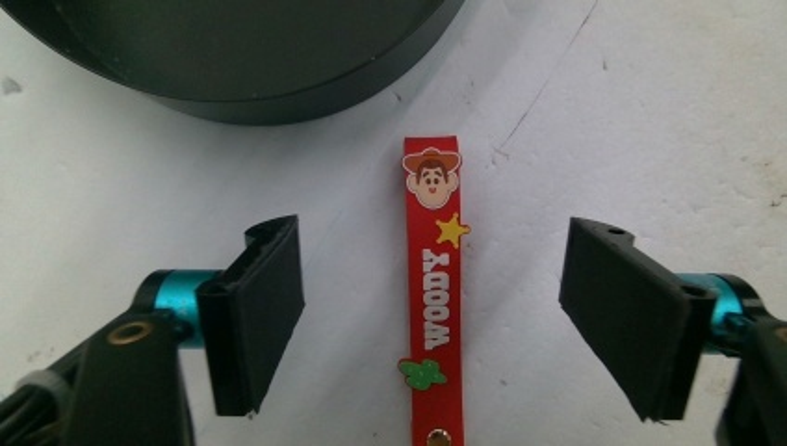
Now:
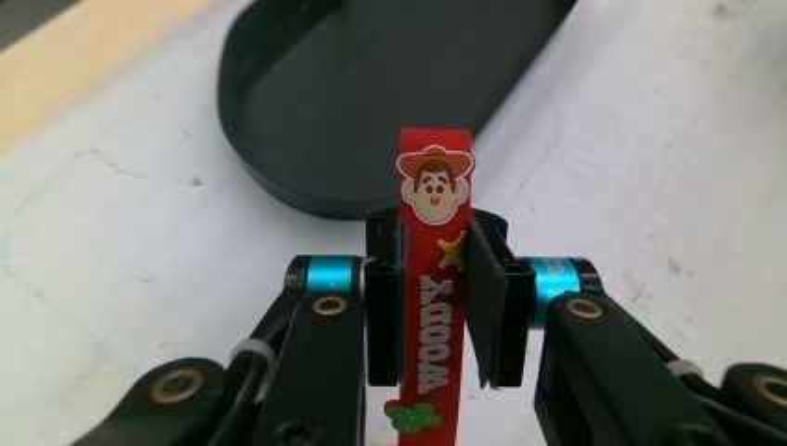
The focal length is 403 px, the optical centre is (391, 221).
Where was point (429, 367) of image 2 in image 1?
moved
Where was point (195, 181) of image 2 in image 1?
[12, 85]
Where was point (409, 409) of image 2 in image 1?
on the gripper
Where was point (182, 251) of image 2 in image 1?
[23, 211]
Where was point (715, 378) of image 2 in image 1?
out of view
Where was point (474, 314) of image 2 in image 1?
on the gripper
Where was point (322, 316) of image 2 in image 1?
on the gripper
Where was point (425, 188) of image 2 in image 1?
moved
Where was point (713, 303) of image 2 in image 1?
out of view
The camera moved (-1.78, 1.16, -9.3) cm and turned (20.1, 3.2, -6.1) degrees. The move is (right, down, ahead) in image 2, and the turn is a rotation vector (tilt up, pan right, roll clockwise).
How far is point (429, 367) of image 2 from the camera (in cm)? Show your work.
In image 1: it moved, so can't triangulate
Estimated depth ≈ 8.8 cm
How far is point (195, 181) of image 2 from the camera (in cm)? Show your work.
In image 1: (12, 85)
Lens distortion: small
Corrected for the turn = (12, 85) rotated by (-20.1, -3.2, 6.1) degrees = (6, 189)
Parallax in x = 6 − 195 = -189 px
Pixels from centre = 6 − 391 = -385 px
Depth = (focal length × move right − pixels from centre × move ahead) / parallax = (403 × (-1.78) − (-385) × (-9.3)) / (-189) = (-717.34 − 3580.5) / (-189) = -4297.84 / (-189) = 22.7 cm
